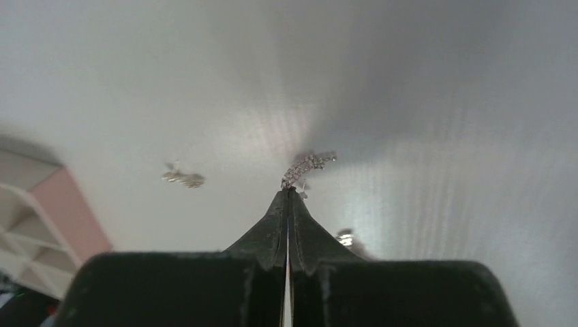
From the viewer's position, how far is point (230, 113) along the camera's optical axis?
0.143 m

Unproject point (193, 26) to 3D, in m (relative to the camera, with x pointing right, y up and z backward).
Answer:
(-0.040, 0.057, -0.121)

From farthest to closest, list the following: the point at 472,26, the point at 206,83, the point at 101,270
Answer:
1. the point at 206,83
2. the point at 472,26
3. the point at 101,270

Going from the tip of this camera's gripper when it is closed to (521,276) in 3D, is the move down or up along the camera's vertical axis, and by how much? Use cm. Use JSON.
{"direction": "down", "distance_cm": 4.2}

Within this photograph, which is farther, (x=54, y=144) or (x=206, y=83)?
(x=54, y=144)

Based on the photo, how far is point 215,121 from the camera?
14.8 centimetres

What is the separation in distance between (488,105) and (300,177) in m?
0.087

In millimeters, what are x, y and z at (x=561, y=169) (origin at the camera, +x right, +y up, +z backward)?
(104, -2, -112)

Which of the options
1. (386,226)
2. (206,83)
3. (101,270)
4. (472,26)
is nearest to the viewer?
(101,270)

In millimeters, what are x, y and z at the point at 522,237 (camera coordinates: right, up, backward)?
(109, -35, -137)

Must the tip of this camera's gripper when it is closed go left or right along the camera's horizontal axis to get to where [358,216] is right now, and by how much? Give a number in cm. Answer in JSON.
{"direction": "right", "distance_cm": 3.8}

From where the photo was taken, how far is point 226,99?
0.138m

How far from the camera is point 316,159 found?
0.474 feet

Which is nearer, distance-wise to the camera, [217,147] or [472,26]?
[472,26]

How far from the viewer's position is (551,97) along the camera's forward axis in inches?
3.87

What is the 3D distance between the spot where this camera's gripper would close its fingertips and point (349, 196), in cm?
3.2

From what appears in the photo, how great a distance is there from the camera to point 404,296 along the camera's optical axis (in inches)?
1.19

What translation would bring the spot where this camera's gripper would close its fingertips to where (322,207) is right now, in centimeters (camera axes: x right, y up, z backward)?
(1.9, -0.7, -1.4)

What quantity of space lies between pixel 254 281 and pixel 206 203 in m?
0.167

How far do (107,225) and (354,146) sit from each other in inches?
9.39

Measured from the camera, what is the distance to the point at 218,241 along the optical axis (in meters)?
0.219

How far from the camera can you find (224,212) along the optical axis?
19.4 cm

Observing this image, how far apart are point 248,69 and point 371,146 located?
2.49 inches

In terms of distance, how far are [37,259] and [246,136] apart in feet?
0.998

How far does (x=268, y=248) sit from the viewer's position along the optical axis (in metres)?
0.077

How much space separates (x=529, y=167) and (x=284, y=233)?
10.2 cm

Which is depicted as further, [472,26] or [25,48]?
[25,48]
